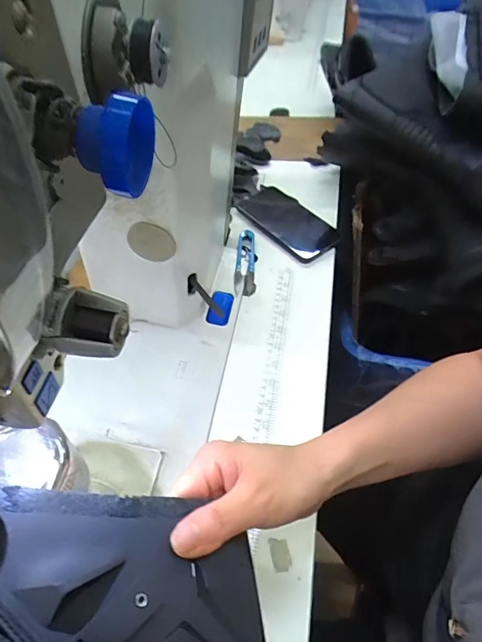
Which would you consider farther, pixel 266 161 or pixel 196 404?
pixel 266 161

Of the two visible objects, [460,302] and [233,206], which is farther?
[233,206]

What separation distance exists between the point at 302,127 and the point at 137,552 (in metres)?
0.757

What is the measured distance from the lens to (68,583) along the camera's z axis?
197 mm

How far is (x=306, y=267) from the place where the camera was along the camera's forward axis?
57.5cm

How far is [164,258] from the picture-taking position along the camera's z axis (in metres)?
0.411

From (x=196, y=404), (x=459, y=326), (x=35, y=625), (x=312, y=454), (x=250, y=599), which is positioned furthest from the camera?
(x=459, y=326)

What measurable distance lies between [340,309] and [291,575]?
428 mm

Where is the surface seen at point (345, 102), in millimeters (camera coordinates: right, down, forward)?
(139, -290, 555)

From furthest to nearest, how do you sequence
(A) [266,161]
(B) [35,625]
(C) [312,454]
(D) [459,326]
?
(A) [266,161] > (D) [459,326] > (C) [312,454] > (B) [35,625]

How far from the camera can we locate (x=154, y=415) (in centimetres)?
44.0

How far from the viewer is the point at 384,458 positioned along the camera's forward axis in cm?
30.9

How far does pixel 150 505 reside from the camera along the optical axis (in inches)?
9.20

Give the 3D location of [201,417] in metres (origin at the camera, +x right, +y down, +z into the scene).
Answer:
(-0.042, 0.102, 0.443)

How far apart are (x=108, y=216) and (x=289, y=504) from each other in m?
0.291

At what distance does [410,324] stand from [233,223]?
330mm

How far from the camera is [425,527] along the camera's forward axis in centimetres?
47.8

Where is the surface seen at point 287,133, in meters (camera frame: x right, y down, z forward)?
(0.088, -0.352, 0.786)

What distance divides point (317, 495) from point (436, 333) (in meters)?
0.503

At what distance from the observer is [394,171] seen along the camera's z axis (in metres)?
0.604

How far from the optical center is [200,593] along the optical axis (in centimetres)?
21.7

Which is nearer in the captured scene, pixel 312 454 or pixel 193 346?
pixel 312 454

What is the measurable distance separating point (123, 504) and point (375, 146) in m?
0.559
